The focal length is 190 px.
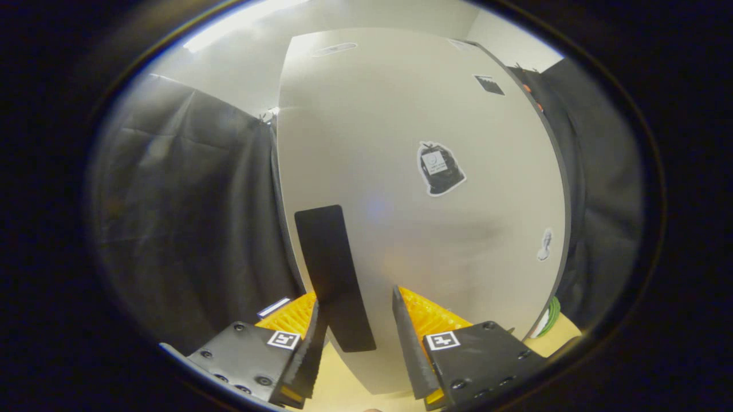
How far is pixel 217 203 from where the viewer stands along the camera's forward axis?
59.7 centimetres

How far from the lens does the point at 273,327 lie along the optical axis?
0.252ft

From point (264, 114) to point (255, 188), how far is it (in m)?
0.670

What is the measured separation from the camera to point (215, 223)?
569mm

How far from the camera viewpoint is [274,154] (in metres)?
1.039

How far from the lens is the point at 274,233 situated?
0.926 m

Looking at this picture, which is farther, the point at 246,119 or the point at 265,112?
the point at 265,112

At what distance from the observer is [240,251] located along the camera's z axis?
0.670 metres

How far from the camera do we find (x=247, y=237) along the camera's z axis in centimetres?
73.5

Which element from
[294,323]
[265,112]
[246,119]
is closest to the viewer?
[294,323]

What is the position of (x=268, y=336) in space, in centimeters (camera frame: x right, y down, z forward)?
(-5.1, 6.9, 6.1)

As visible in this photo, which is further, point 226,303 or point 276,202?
point 276,202

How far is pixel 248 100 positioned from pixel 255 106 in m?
0.101

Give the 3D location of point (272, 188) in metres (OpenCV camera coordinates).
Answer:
(-0.587, -0.169, 0.991)

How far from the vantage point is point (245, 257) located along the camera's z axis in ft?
2.243

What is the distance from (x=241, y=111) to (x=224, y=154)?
0.390m

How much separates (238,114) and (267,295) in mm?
1145

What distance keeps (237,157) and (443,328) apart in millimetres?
1060

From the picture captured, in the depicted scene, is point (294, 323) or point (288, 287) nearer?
point (294, 323)

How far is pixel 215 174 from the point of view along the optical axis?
59.4cm

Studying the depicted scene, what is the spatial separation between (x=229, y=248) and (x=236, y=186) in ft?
1.111

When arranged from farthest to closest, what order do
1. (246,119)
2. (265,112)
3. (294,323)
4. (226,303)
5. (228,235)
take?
(265,112)
(246,119)
(228,235)
(226,303)
(294,323)

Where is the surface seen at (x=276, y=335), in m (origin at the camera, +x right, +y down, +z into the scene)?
(-0.047, 0.069, 0.064)
